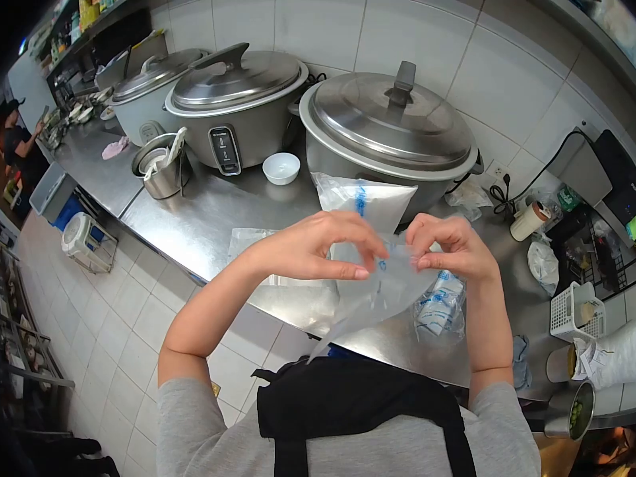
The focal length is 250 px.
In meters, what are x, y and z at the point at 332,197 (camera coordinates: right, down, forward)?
(0.019, -0.056, 0.330)

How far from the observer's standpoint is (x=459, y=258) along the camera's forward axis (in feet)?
0.767

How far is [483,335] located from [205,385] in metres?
0.376

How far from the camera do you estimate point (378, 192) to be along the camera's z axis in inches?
12.22

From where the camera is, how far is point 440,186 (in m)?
0.535

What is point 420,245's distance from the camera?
24.3 cm

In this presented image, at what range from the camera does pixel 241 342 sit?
1226 mm

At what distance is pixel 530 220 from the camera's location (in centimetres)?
56.1

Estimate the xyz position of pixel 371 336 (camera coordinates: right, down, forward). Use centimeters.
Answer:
(11.8, 21.8, 50.6)

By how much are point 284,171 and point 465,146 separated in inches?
19.12

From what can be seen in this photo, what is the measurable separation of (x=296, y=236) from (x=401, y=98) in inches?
17.01

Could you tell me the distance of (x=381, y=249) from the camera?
25.3 cm

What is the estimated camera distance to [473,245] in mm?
228

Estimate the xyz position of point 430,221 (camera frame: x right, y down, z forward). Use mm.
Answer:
(133, -22, 269)

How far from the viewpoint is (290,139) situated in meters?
0.687

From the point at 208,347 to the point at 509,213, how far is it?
0.941m

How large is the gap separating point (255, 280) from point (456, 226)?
0.737 ft
